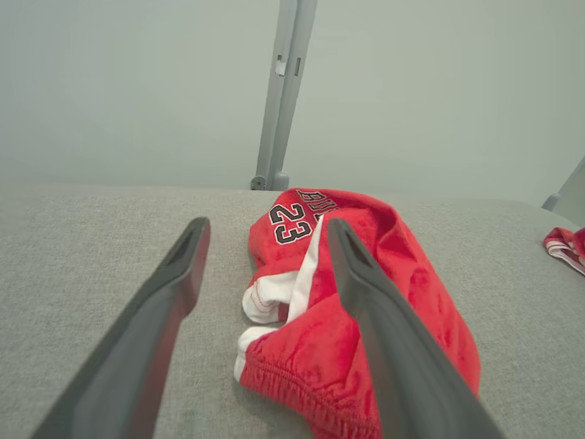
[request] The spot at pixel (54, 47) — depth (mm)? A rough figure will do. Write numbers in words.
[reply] Four hundred fifty millimetres.
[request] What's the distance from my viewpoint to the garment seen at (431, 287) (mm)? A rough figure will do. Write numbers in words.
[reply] Two hundred two millimetres.
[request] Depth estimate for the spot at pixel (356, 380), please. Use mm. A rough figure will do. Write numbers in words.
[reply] One hundred forty-five millimetres.
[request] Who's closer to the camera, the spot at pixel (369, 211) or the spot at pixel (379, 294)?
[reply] The spot at pixel (379, 294).
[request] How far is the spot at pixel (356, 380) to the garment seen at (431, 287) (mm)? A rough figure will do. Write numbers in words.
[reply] Eighty-nine millimetres.
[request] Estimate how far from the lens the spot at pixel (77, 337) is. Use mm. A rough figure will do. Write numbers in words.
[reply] One hundred eighty millimetres.
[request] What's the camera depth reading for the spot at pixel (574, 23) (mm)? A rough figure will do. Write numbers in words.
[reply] Six hundred ninety-four millimetres.
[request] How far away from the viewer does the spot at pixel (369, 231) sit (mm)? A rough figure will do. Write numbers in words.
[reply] Two hundred ten millimetres.
